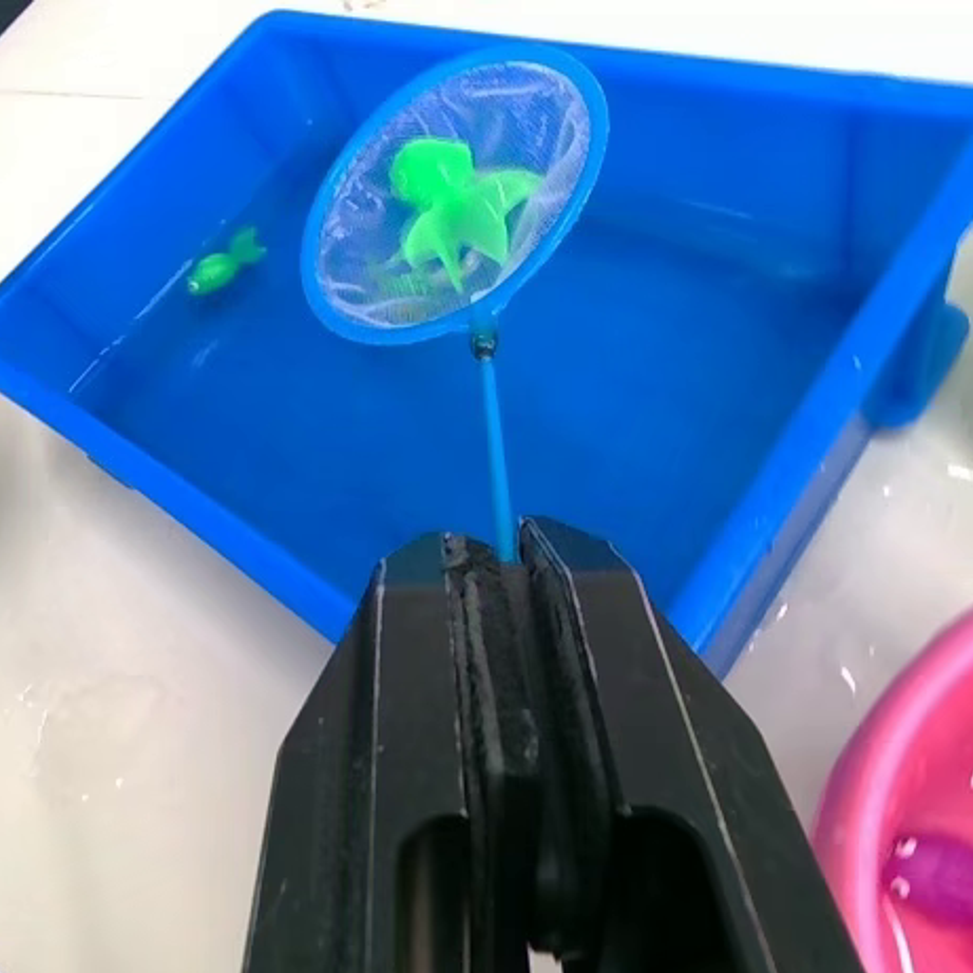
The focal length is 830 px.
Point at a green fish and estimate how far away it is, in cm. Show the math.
Pixel: (212, 275)
Endpoints: (188, 292), (255, 240)
Apparent size = sqrt((255 - 188)**2 + (292 - 240)**2) = 85 px
Real size ~ 3.8 cm
Depth = focal length * real size / apparent size = 830 * 3.8 / 85 = 37.1 cm
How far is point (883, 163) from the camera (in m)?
0.22
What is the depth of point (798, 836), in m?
0.06
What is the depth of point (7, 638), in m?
0.33
